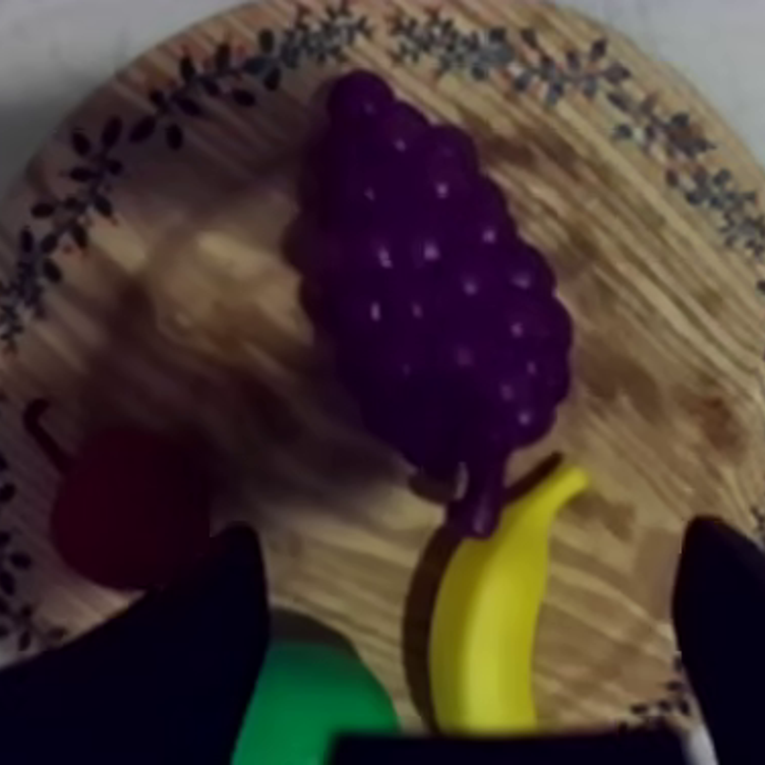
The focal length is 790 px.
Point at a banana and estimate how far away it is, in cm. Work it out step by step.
Pixel: (493, 582)
Endpoints: (439, 584), (541, 605)
Apparent span = sqrt((541 - 439)^2 + (605 - 584)^2) = 104 px
Actual span ≈ 3.4 cm
Distance = focal length * actual span / apparent span = 790 * 3.4 / 104 = 25.8 cm
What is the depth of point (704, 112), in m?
0.254
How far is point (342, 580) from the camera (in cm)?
26.5
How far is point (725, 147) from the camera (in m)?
0.258
